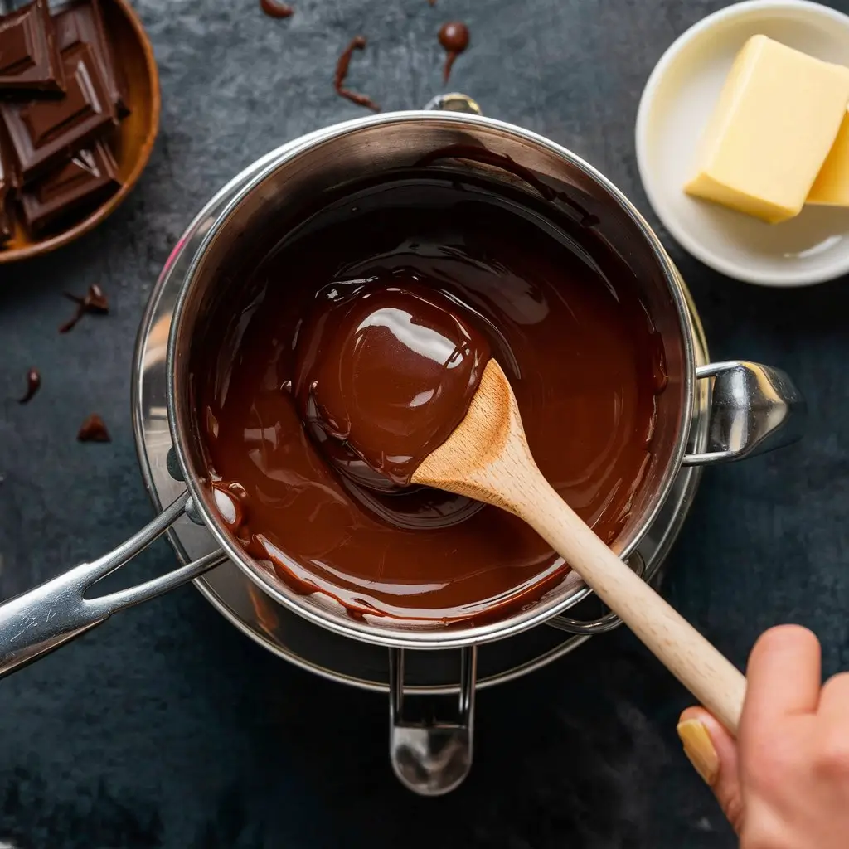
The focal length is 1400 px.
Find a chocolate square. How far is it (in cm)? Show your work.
Pixel: (70, 186)
Endpoints: (24, 218), (114, 159)
Size in the image = sqrt((114 - 24)^2 + (218 - 159)^2) = 108 px
Real size ≈ 3.9 cm
Distance from the camera = focal length * real size / size in the image = 1400 * 3.9 / 108 = 50.6 cm
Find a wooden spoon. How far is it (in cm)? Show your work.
Pixel: (539, 505)
Endpoints: (460, 424), (738, 724)
Size in the image = sqrt((738 - 460)^2 + (724 - 424)^2) = 409 px
Real size ≈ 12.5 cm
Distance from the camera = focal length * real size / size in the image = 1400 * 12.5 / 409 = 42.8 cm
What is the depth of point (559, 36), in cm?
52.3
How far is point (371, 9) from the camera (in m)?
0.52
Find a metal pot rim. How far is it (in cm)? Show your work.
Pixel: (455, 633)
Endpoints: (383, 641), (476, 118)
Size in the image = sqrt((476 - 383)^2 + (641 - 118)^2) = 531 px
Real size ≈ 15.9 cm
Distance from the camera = focal length * real size / size in the image = 1400 * 15.9 / 531 = 41.9 cm
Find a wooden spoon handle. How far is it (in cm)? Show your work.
Pixel: (636, 601)
Endpoints: (521, 482), (738, 723)
Size in the image = sqrt((738 - 521)^2 + (723 - 482)^2) = 324 px
Real size ≈ 9.5 cm
Distance from the camera = focal length * real size / size in the image = 1400 * 9.5 / 324 = 41.0 cm
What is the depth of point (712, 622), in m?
0.53
